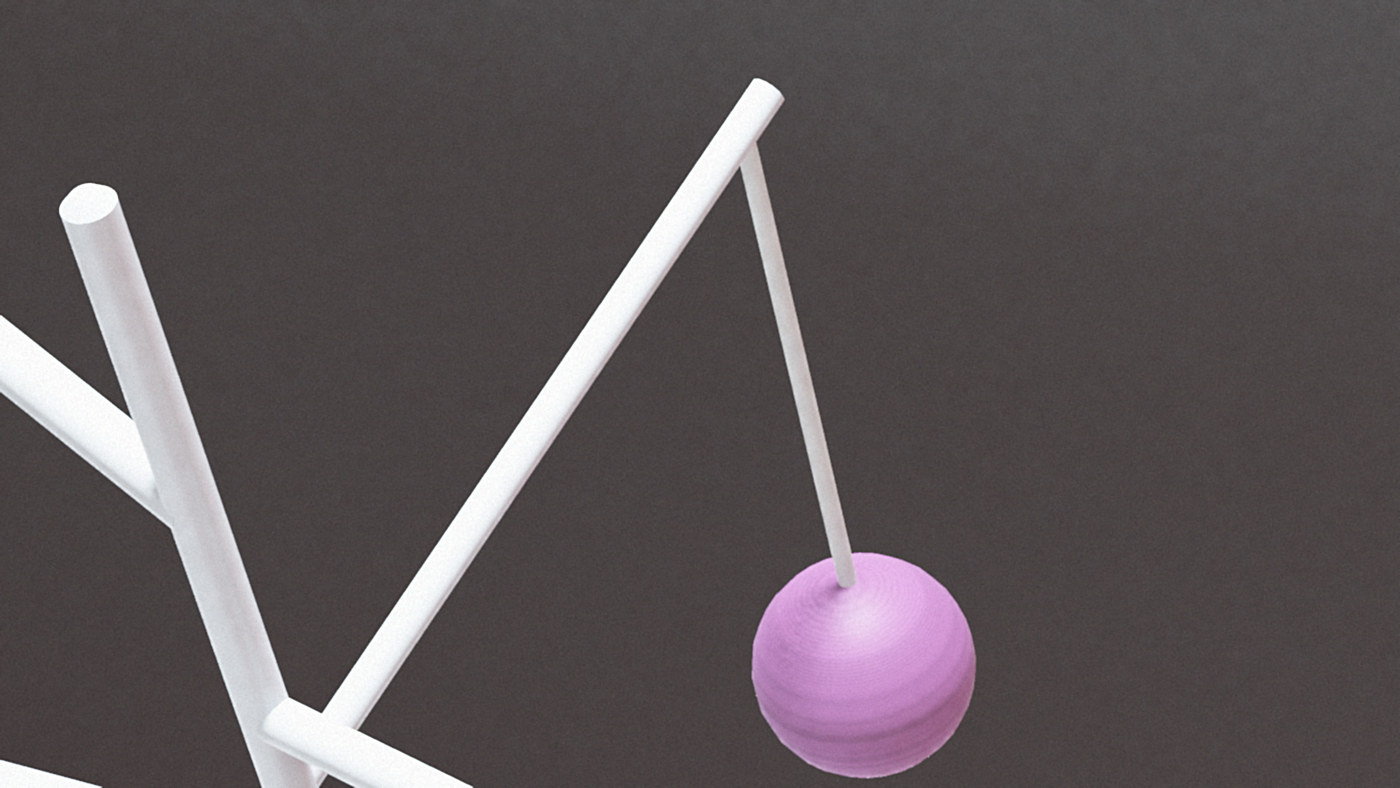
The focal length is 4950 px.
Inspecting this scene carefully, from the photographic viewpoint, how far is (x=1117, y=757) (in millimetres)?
1498

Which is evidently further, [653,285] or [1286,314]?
[1286,314]

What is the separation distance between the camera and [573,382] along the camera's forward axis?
2.784 feet

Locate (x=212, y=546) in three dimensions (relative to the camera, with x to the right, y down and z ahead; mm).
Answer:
(-78, 24, 790)

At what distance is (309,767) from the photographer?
827 millimetres

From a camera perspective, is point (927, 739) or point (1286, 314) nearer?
point (927, 739)

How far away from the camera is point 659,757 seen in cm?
161.2

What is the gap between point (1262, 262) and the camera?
1327 mm

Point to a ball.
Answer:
(864, 666)

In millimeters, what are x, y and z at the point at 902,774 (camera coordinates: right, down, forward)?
(64, 120, 1555)

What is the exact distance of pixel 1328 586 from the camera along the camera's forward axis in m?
1.401

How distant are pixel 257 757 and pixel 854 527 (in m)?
0.674

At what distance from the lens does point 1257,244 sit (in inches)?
52.10

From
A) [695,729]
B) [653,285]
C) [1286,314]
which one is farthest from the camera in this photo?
[695,729]

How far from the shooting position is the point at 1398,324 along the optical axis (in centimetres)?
131.8

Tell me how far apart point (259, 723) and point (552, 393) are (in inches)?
3.12

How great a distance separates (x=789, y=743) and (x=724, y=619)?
604mm

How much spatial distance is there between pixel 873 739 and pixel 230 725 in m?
0.815
